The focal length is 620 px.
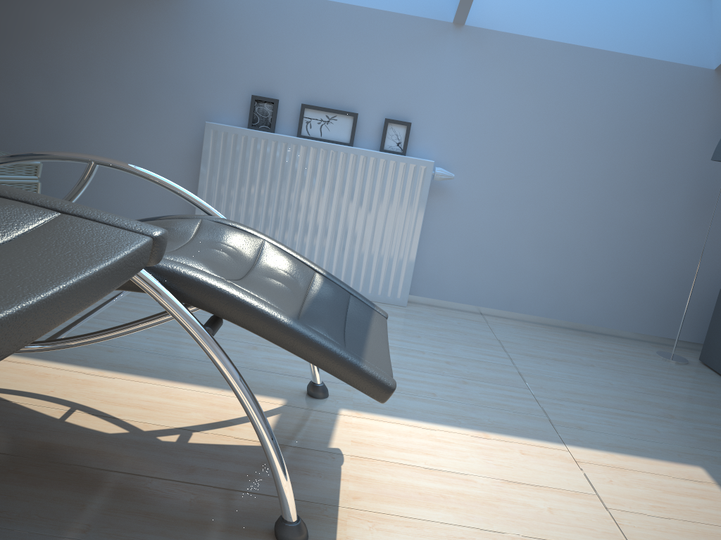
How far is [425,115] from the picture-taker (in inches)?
130

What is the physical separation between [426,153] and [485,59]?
567mm

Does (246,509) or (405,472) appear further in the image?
(405,472)

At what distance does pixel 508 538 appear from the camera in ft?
4.89

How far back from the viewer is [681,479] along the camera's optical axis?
1949 millimetres

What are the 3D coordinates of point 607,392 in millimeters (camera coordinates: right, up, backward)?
(1033, -514, -2614)

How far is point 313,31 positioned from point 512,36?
3.37ft

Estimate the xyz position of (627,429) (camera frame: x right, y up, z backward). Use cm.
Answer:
(97, -58, -227)

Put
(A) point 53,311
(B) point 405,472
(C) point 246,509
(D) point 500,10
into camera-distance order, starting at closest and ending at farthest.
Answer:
(A) point 53,311 < (C) point 246,509 < (B) point 405,472 < (D) point 500,10

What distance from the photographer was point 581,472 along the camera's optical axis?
188cm

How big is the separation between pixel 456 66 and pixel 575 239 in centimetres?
114

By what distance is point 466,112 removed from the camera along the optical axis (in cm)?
331

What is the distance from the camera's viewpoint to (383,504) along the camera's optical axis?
1.54 m

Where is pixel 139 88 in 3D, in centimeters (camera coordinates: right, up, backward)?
(-117, 96, -330)

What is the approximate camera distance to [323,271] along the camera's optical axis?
6.29 ft

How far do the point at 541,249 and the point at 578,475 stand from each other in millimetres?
1796

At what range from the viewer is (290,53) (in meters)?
3.25

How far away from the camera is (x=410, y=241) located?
3334 millimetres

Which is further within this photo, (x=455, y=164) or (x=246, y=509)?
(x=455, y=164)

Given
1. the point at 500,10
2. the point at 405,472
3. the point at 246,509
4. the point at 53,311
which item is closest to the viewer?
the point at 53,311

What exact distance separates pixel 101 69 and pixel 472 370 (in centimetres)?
245

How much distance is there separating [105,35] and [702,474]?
3305 millimetres

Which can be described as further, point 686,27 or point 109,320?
point 686,27
